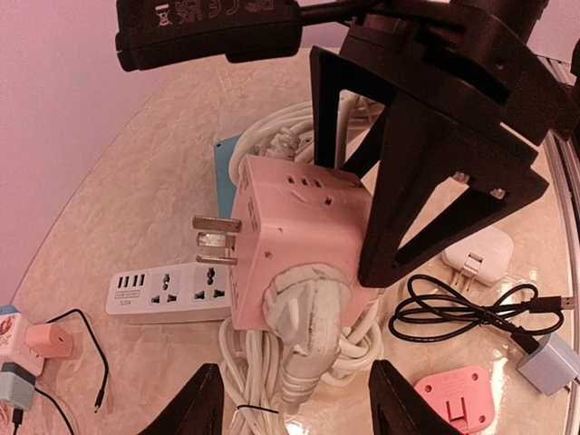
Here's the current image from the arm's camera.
1. Is the pink socket cube at column 49, row 340's pixel column index in the image higher than the white power strip's?
No.
2. If the image were rotated 90 degrees counterclockwise, would the pink socket cube at column 49, row 340 be above or below the white power strip?
Below.
